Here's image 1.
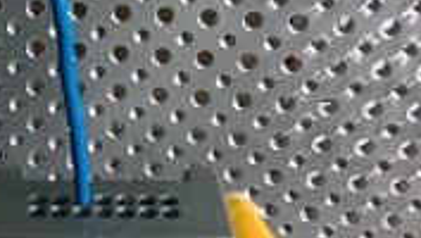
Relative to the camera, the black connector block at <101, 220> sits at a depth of 0.12 meters.
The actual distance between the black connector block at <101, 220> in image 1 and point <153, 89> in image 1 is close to 0.23 meters.
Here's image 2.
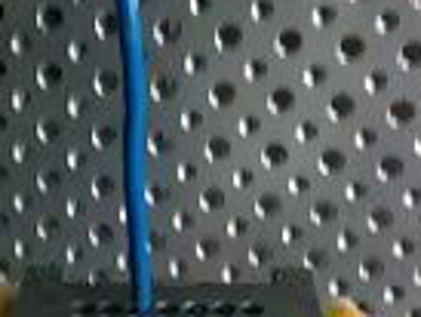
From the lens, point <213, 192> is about 0.34 meters away.
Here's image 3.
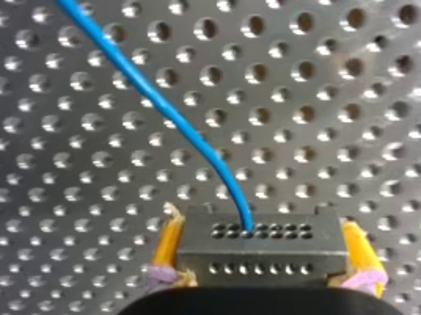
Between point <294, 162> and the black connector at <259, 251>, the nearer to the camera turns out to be the black connector at <259, 251>.
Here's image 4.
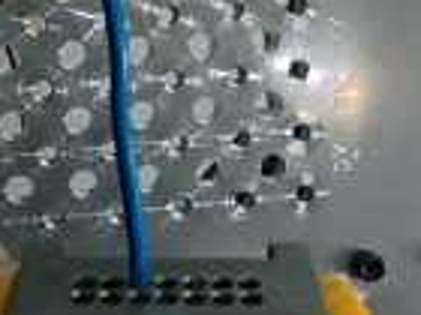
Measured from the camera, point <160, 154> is 0.28 meters away.
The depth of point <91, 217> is 0.28 meters.
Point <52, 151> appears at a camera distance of 0.28 meters.
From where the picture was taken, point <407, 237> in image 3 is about 0.23 meters away.
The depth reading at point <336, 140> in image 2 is 0.32 meters.
